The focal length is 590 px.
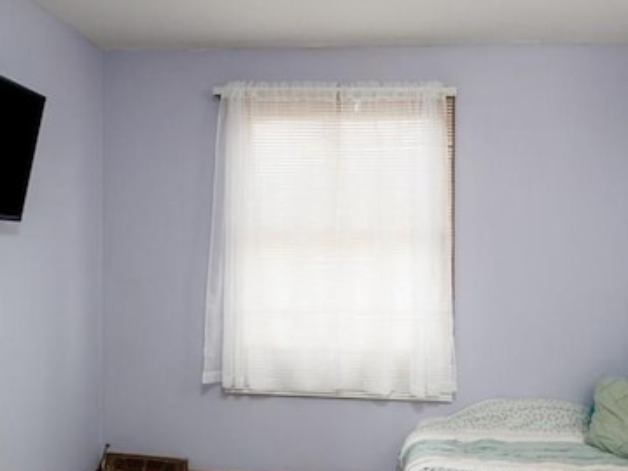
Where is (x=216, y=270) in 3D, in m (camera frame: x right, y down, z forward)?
(-0.56, 0.20, 3.40)

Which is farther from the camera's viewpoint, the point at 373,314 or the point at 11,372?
the point at 373,314

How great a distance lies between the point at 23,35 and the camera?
2789 millimetres

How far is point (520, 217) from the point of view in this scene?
128 inches

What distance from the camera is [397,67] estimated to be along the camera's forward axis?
3.35 m

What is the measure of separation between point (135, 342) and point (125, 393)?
1.02ft

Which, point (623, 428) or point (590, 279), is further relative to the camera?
point (590, 279)

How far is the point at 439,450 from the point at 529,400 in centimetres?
71

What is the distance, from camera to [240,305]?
3.35 metres

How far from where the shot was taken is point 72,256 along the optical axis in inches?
127

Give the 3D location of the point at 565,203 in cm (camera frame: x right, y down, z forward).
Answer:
(140, -17, 322)

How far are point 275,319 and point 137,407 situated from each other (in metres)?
1.01

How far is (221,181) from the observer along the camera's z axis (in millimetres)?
3420

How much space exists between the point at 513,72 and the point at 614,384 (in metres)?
1.75

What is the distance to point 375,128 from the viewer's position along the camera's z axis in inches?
129

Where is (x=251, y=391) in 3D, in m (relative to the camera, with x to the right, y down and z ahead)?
(-0.36, 0.90, 3.39)

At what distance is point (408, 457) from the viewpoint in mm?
2916

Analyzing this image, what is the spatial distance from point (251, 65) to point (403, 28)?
924 mm

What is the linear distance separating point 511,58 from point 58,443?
3197 millimetres

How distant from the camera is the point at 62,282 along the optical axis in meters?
3.12
